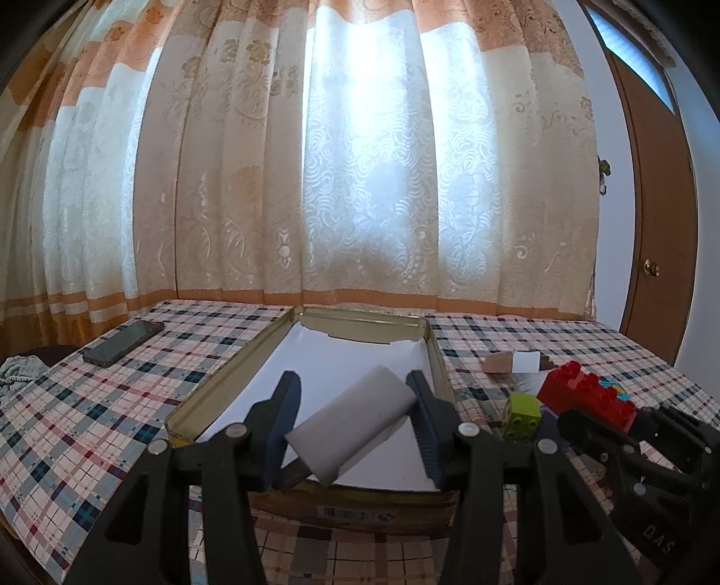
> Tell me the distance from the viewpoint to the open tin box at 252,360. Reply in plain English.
Measured from the camera, the open tin box at 252,360 is 27.8 centimetres away.
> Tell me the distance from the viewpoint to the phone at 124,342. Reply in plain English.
Measured from the camera, the phone at 124,342 is 31.7 centimetres away.
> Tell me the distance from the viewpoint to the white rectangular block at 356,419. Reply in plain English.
Measured from the camera, the white rectangular block at 356,419 is 8.9 centimetres away.
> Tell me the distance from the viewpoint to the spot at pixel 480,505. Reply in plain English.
Measured from the camera, the spot at pixel 480,505 is 4.7 centimetres away.
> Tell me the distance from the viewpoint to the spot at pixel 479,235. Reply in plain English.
Measured from the camera, the spot at pixel 479,235 is 50.4 centimetres away.
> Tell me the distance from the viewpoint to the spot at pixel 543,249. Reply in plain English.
Measured from the camera, the spot at pixel 543,249 is 50.6 centimetres away.
